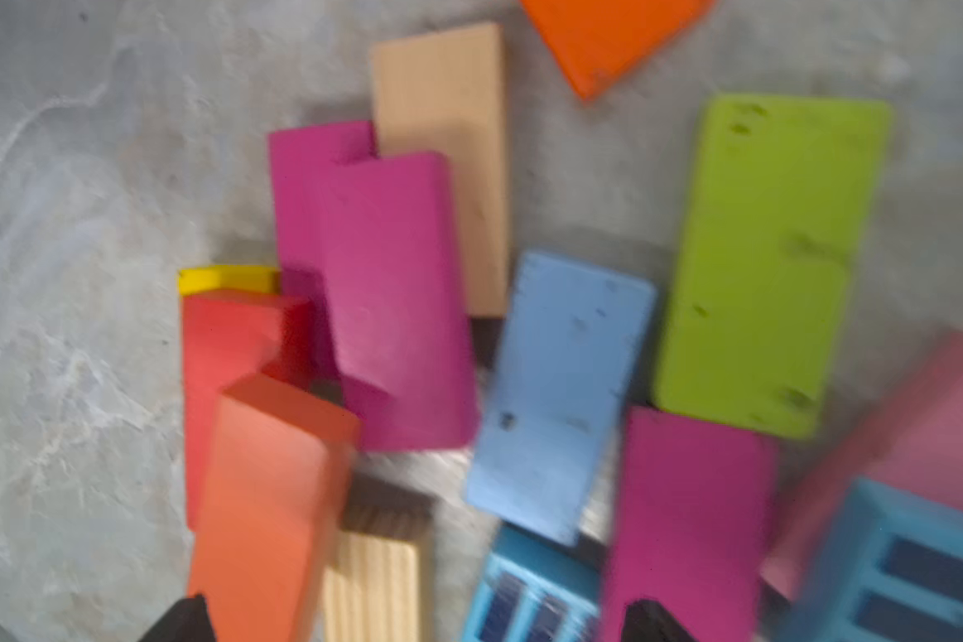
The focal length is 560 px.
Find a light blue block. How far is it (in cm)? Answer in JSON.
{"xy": [579, 307], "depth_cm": 12.5}
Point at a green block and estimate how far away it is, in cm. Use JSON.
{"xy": [788, 152], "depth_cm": 10.8}
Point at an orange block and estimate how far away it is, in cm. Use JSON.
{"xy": [281, 435], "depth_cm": 12.2}
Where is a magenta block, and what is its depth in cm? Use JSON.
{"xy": [695, 466], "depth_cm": 12.0}
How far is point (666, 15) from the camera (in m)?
0.111
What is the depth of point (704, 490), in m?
0.120
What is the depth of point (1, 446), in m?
0.215
